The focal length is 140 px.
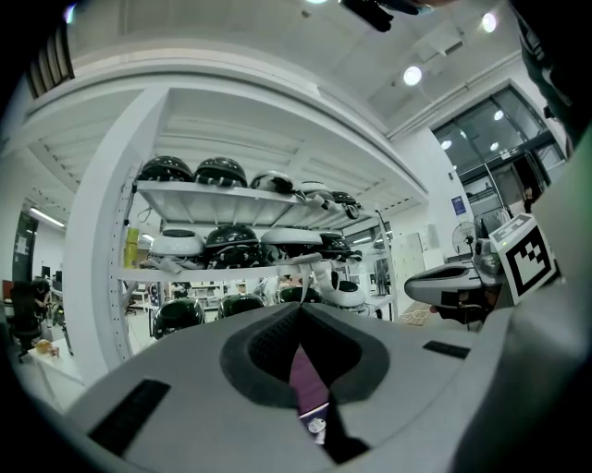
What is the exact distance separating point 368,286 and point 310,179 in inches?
153.06

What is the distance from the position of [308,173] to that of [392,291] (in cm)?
203.0

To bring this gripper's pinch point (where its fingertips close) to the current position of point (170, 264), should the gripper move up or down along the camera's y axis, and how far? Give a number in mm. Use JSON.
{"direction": "down", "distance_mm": 69}

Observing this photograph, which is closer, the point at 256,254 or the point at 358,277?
the point at 256,254

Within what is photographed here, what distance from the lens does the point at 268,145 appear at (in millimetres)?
1543

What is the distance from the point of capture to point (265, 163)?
1843mm

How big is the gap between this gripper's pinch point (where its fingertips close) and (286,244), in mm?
652

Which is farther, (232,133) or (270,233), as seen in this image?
(232,133)

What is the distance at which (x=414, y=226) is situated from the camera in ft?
10.982

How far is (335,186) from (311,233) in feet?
7.213

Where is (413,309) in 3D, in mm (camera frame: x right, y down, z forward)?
(2536, 1649, 2361)

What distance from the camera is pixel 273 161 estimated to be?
5.958 ft

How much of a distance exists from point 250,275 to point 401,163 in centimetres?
290.6

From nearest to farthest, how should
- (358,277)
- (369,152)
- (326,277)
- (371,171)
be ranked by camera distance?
(326,277) < (369,152) < (371,171) < (358,277)

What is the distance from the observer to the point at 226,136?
4.219 ft

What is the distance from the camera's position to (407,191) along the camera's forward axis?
8.141 feet

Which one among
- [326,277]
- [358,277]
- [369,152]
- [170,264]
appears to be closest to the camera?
[170,264]

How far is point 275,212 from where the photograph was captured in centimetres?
106.4

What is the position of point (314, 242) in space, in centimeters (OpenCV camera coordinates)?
(9.3, 4.4, 77.1)

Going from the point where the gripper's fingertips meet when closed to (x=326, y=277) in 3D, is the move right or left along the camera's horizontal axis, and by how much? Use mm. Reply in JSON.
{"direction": "right", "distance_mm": 155}

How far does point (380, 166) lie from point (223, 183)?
2.020 m

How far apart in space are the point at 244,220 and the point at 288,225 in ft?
1.540

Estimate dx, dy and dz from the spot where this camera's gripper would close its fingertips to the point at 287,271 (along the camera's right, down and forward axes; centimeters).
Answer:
(-6.4, 13.5, 59.4)

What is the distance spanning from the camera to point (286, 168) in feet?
6.424

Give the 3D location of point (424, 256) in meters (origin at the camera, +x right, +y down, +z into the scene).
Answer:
(3.366, 0.582, 2.980)

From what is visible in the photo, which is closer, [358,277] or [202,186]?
[202,186]

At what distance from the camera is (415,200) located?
3285 mm
